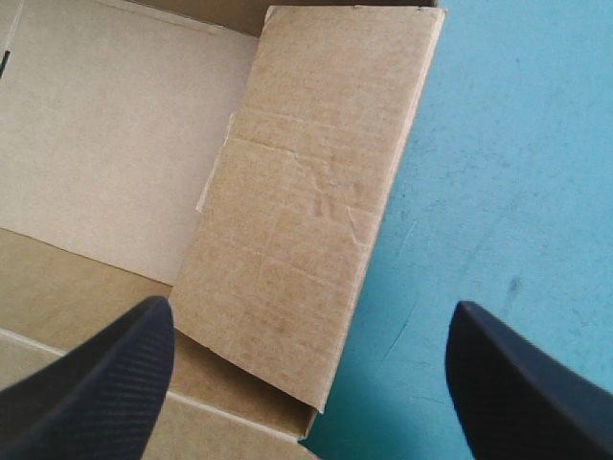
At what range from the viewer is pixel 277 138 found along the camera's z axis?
0.21 meters

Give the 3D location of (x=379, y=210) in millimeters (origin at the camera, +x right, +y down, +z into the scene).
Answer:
(28, 1, 179)

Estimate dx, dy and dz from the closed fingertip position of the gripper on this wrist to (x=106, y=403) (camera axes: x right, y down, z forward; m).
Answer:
(-0.037, 0.003, -0.037)

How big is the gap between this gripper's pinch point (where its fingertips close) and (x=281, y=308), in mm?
68

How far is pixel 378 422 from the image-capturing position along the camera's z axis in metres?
0.30

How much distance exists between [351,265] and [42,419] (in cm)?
12.4

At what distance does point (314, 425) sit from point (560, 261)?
0.19 m

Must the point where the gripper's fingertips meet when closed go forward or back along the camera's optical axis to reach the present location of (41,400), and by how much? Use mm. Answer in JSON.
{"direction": "back", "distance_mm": 49}

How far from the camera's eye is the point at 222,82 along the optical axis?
322 mm

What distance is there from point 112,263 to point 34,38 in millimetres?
168

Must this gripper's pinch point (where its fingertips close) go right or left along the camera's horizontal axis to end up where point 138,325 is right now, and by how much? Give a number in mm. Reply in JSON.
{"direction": "left", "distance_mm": 37}

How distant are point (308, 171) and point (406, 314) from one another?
14.8 centimetres

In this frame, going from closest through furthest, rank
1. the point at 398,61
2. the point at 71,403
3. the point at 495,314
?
the point at 71,403 → the point at 398,61 → the point at 495,314

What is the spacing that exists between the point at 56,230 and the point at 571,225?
337 millimetres

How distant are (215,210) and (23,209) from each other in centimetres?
18.5

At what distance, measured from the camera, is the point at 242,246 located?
20.7 cm

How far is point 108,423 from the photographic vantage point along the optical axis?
87 mm

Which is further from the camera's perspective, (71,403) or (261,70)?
(261,70)

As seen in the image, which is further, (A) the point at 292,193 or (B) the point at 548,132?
(B) the point at 548,132

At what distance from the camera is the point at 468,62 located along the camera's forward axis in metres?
0.31

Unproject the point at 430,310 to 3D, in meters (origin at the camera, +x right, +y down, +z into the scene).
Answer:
(0.080, 0.065, 0.302)

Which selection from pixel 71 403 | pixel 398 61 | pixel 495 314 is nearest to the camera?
pixel 71 403

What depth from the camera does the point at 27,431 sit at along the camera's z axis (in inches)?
2.50

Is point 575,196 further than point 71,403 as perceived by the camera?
Yes

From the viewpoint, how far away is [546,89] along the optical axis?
305 mm

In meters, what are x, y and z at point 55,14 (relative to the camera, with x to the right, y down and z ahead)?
(-0.175, -0.135, 0.335)

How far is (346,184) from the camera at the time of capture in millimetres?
189
